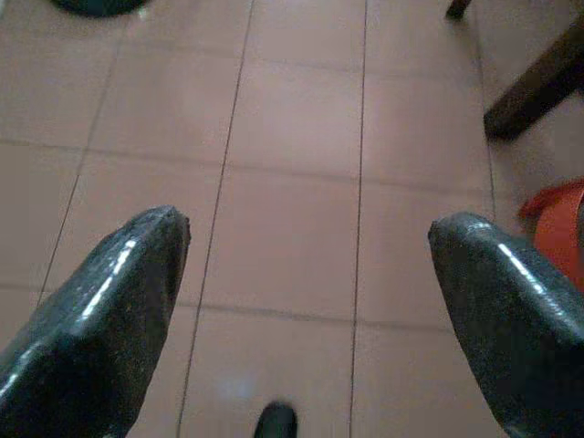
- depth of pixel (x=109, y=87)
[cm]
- about 85.6 cm
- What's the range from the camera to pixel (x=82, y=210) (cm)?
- about 76.7 cm
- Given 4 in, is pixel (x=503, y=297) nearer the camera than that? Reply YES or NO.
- YES
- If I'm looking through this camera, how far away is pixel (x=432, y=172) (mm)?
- about 839 mm
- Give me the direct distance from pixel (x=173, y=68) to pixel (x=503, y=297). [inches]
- about 37.0 in
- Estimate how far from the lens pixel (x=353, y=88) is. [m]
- about 0.884 m
